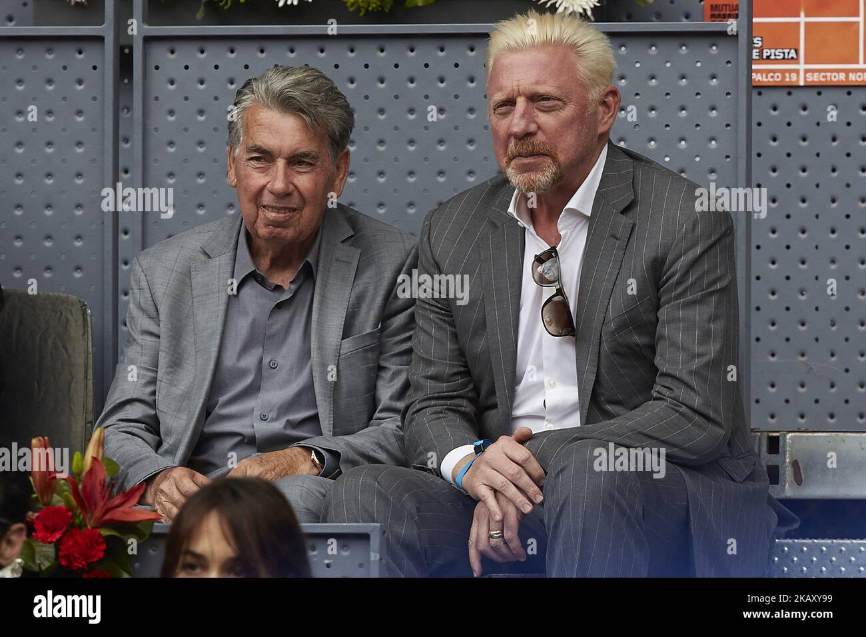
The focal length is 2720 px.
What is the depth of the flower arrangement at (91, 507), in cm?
356.6
